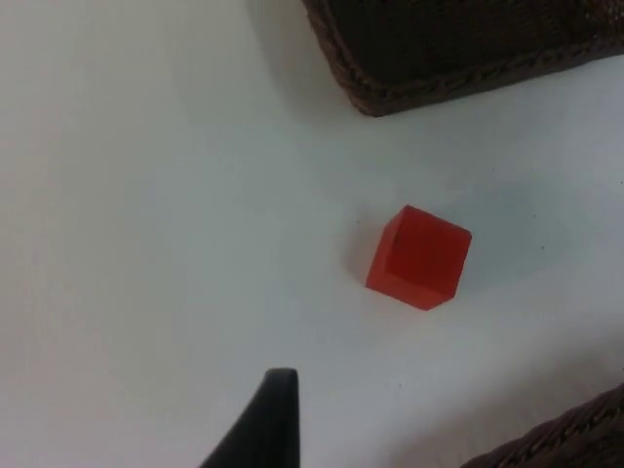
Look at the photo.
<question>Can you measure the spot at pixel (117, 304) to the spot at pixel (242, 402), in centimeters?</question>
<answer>Straight line: 10.3 centimeters.</answer>
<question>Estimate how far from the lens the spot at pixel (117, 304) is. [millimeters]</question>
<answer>Around 391 millimeters.</answer>
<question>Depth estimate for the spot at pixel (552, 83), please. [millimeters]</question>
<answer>Looks like 503 millimeters.</answer>
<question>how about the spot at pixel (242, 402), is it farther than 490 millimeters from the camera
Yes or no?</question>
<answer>No.</answer>
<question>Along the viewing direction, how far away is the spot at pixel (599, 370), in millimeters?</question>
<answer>It's 436 millimeters away.</answer>
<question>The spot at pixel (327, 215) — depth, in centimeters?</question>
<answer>Somewhere near 43.4 centimeters.</answer>
